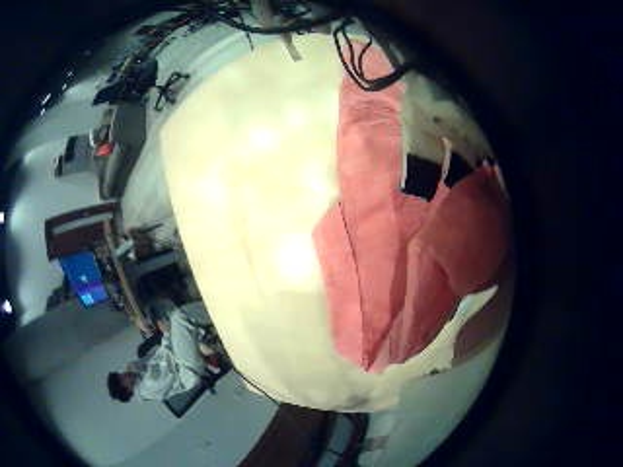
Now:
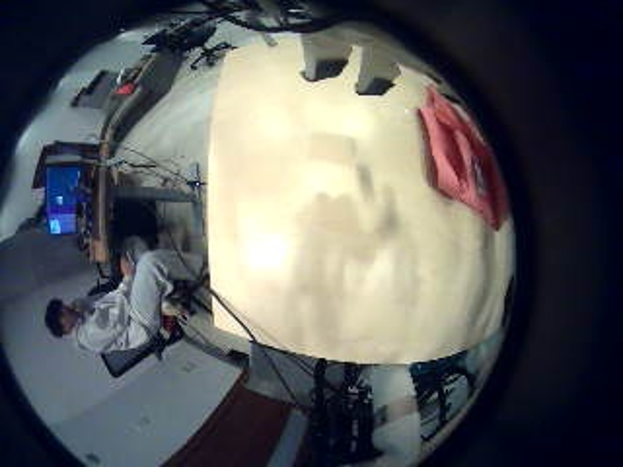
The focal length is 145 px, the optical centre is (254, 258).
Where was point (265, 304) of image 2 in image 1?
[278, 386]
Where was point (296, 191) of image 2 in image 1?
[278, 337]
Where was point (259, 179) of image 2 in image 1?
[247, 324]
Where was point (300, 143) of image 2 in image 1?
[270, 300]
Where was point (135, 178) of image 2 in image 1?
[148, 230]
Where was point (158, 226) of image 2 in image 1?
[183, 272]
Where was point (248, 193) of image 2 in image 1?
[243, 330]
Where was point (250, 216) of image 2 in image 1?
[250, 344]
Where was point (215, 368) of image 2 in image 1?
hidden
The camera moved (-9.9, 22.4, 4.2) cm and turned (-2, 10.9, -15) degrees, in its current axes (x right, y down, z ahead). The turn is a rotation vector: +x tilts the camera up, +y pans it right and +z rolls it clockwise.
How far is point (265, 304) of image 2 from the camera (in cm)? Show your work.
Match in image 1: (278, 386)
Lens distortion: too large to triangulate
Depth: about 25.5 cm
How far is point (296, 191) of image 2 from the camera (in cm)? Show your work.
Match in image 1: (278, 337)
Lens distortion: too large to triangulate
Depth: about 19.3 cm
